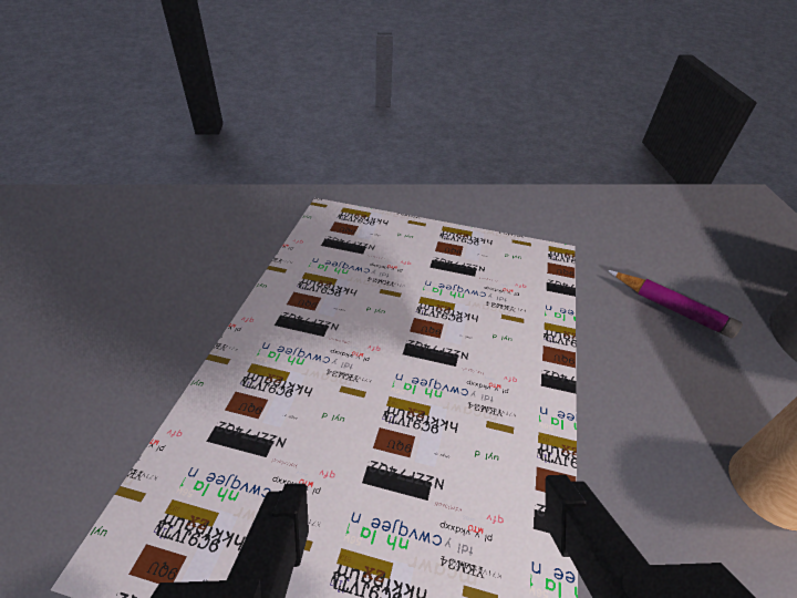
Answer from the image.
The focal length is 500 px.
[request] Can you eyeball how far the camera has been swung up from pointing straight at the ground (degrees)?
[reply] approximately 45 degrees
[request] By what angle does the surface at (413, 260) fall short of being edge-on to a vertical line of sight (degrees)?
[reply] approximately 90 degrees
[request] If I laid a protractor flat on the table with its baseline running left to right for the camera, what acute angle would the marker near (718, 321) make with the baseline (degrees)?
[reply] approximately 39 degrees
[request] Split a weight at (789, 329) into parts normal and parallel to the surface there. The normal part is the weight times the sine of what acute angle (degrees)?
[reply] approximately 0 degrees
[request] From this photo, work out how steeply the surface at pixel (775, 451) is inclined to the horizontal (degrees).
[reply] approximately 90 degrees
